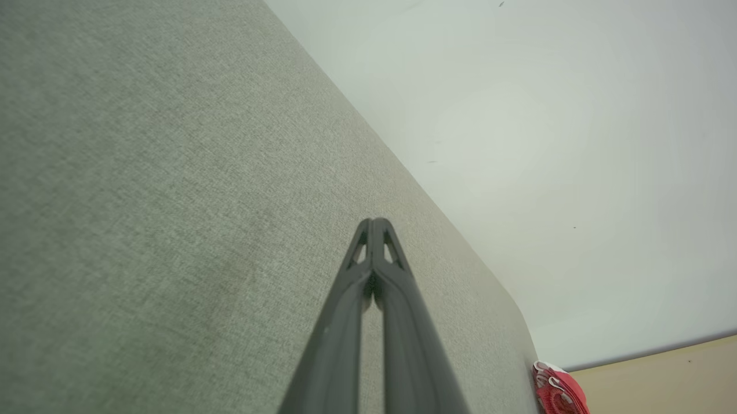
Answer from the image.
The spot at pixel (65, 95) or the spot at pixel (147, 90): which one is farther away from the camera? spot at pixel (147, 90)
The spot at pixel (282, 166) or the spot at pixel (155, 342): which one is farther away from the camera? spot at pixel (282, 166)
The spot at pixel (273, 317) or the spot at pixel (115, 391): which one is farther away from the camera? spot at pixel (273, 317)
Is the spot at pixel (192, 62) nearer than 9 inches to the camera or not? Yes.
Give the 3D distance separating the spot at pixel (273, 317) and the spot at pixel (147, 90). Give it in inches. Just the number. 5.1
